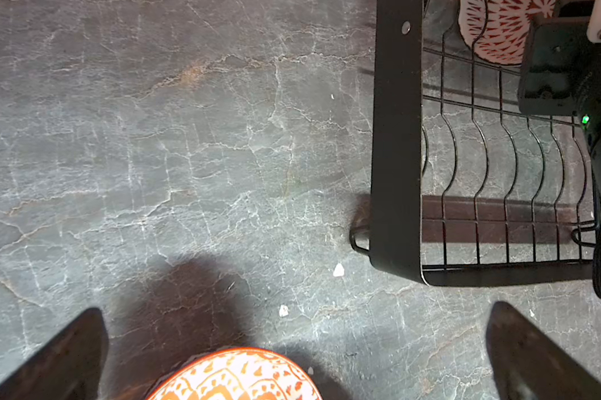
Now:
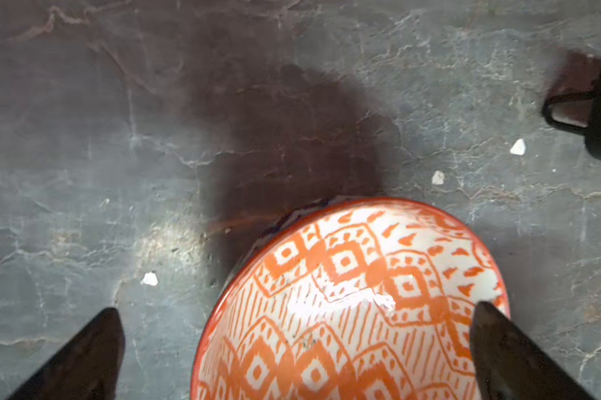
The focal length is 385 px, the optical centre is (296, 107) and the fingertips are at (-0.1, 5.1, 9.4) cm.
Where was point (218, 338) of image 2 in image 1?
out of view
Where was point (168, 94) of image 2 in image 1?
[56, 304]
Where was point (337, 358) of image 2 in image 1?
out of view
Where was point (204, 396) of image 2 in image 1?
out of view
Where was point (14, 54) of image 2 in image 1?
out of view
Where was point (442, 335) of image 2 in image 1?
out of view
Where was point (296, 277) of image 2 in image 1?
out of view
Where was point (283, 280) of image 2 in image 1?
out of view
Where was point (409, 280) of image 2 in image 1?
out of view
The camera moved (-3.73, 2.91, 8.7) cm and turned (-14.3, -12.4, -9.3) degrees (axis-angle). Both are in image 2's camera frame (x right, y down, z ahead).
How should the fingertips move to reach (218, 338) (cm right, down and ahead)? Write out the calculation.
Match in image 1: out of view, so can't triangulate
Depth by eye ≈ 13.5 cm
Right of the camera ≈ -2.8 cm
Down from the camera ≈ 7.6 cm
Offset = (right, down, depth) - fingertips = (-2.8, 7.6, 13.5) - (-0.1, 5.1, 9.4) = (-2.7, 2.5, 4.1) cm
Between the fingers? no
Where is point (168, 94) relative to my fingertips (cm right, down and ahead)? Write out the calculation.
Match in image 1: (56, 304)
Lens distortion: small, but non-square pixels can throw off triangulation
Depth by eye ≈ 16.1 cm
Right of the camera = (x - centre x) · depth / focal length = (168 - 296) · 16.1 / 385 = -5.4 cm
Down from the camera = (y - centre y) · depth / focal length = (94 - 107) · 16.1 / 385 = -0.5 cm
Offset = (right, down, depth) - fingertips = (-5.4, -0.5, 16.1) - (-0.1, 5.1, 9.4) = (-5.3, -5.6, 6.7) cm
Between the fingers? no
